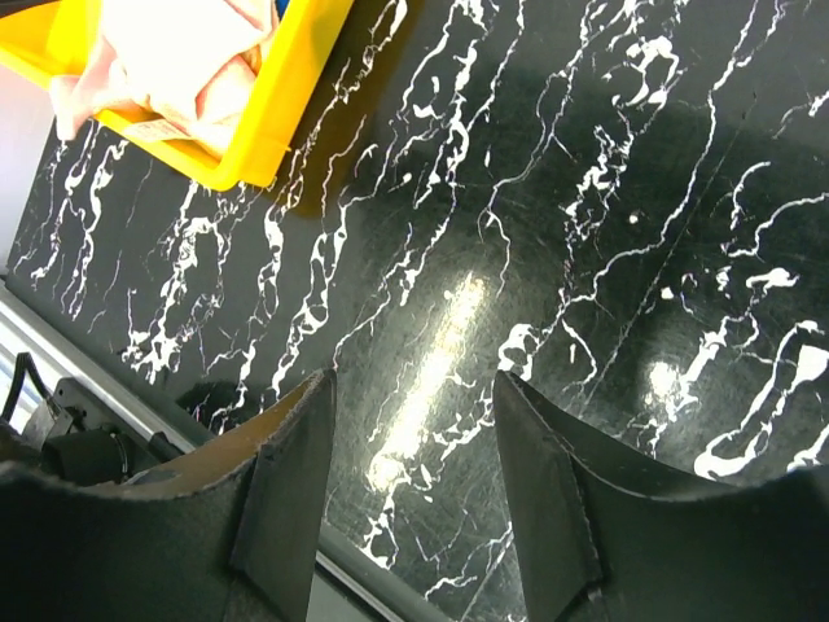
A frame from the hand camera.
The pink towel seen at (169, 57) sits 36.1 cm from the gripper's fingertips.
